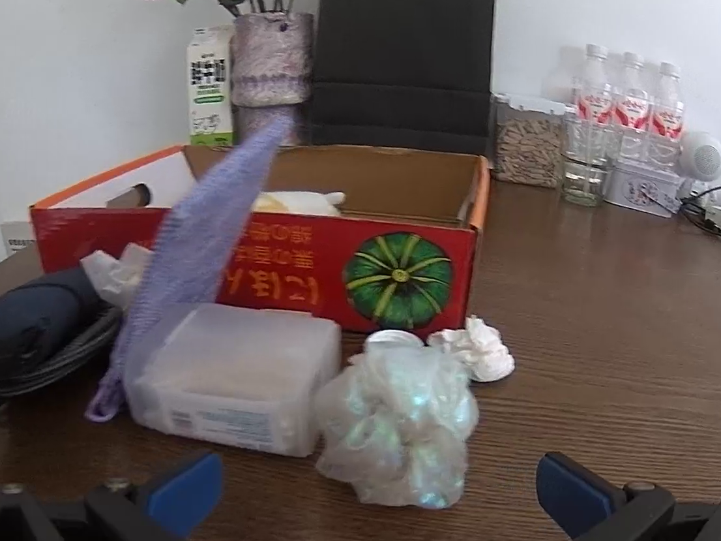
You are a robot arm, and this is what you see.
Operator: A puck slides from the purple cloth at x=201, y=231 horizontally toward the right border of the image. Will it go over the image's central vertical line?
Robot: yes
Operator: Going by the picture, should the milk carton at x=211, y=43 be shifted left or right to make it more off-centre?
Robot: left
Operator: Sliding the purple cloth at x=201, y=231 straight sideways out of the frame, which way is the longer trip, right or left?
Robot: right
